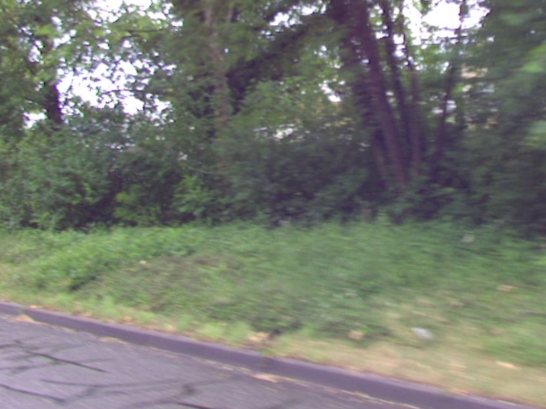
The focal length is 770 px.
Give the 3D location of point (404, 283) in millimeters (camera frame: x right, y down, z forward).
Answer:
(1374, 800, 7899)

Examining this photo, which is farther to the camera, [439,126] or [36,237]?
[36,237]

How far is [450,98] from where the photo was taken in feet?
43.3

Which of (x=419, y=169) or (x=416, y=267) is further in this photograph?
(x=419, y=169)

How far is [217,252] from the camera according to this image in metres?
11.2

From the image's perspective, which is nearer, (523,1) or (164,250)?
(523,1)

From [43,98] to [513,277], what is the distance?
46.5 feet

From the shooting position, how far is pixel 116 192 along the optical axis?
18.1 meters

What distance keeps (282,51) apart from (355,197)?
10.8m

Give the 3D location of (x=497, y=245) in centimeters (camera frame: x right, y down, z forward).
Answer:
(246, 44, 822)

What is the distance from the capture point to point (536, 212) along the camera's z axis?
9484 millimetres

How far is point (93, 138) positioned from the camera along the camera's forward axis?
1889cm

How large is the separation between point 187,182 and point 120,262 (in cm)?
504

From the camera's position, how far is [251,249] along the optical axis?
35.6 feet

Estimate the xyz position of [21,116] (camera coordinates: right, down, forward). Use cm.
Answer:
(-643, -224, 2104)

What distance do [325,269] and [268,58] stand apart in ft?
52.9

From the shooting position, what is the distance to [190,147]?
18.8 metres

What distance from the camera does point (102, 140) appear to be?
60.2ft

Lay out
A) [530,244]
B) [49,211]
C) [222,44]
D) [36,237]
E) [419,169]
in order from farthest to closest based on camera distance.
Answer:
[49,211] > [36,237] > [222,44] > [419,169] > [530,244]

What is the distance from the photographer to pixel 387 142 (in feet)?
39.8

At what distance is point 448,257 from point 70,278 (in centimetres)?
564

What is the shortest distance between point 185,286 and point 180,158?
7950 mm

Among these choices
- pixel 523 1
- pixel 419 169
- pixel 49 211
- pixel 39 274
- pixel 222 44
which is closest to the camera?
pixel 523 1
